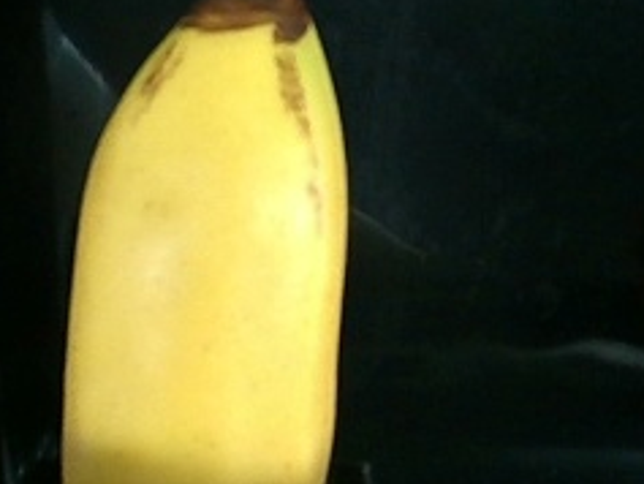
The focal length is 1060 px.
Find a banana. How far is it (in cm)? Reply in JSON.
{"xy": [213, 227], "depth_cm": 12.5}
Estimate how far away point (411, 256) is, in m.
0.28
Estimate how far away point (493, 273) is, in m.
0.28
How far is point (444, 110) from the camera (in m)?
0.27
